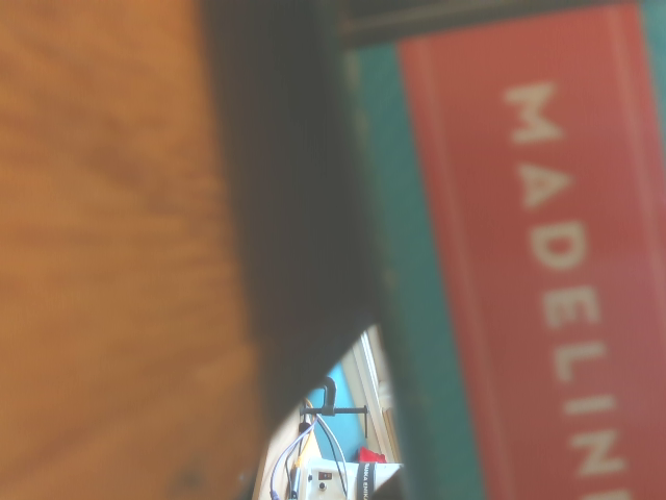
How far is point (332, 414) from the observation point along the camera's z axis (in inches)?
51.07

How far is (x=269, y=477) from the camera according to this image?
42.43 inches

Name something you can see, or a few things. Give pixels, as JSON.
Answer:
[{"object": "orange oak board", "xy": [104, 251]}]

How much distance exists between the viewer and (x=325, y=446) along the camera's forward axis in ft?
4.680

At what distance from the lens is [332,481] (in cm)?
129.5

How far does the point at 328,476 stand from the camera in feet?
4.273

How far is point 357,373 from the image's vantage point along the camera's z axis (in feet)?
6.995
